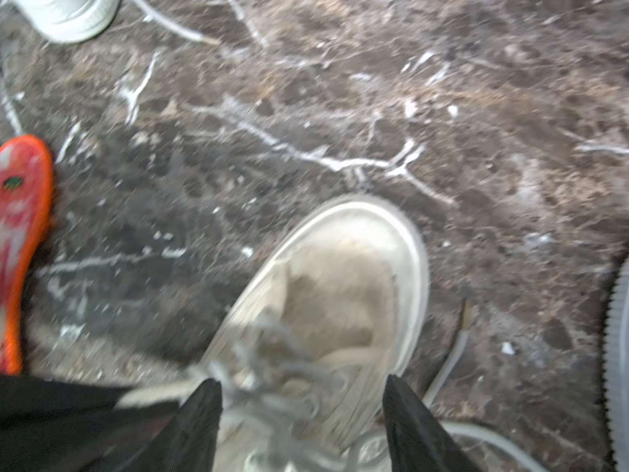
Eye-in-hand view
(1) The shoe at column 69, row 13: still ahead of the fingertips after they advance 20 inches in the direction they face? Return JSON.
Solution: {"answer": false}
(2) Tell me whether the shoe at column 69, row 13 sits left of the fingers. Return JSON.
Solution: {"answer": true}
